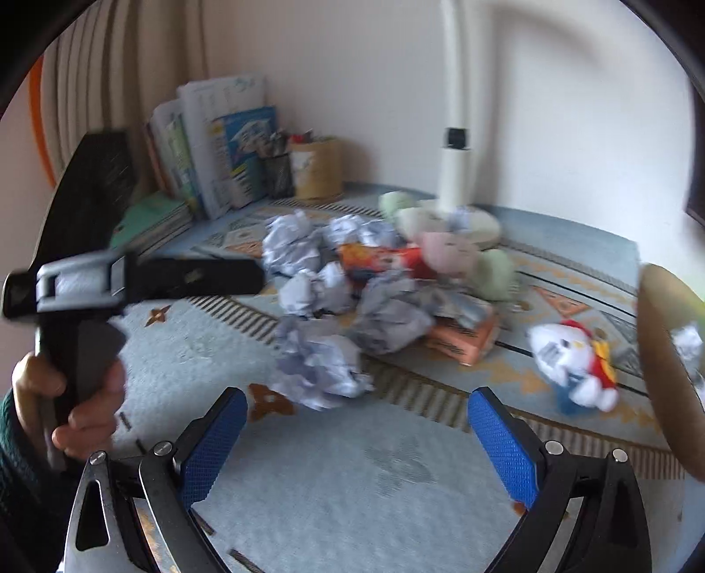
am i right that the surface at (405, 339) is further from camera than the surface at (573, 317)
no
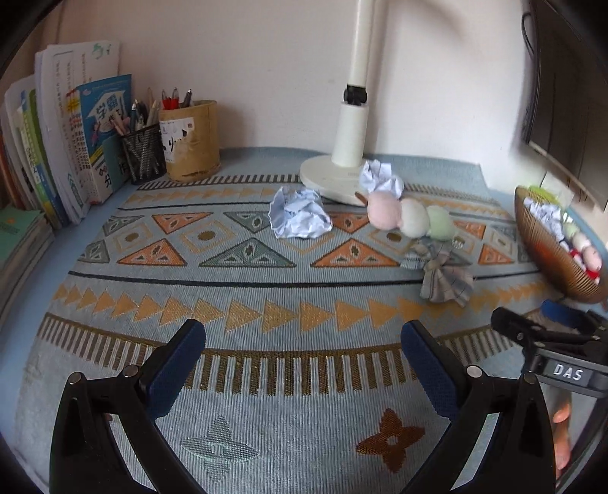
am i right that the surface at (394, 390) is further from camera than the surface at (247, 247)
no
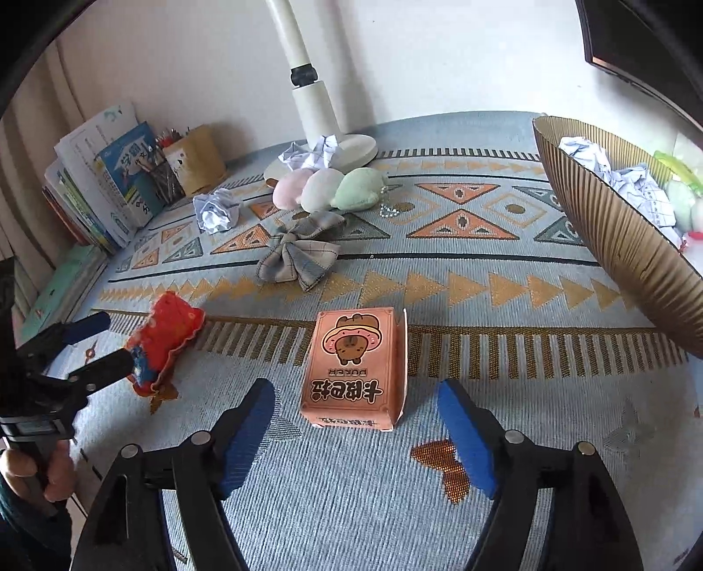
am i right that the surface at (215, 100) is further from camera than the surface at (586, 334)
yes
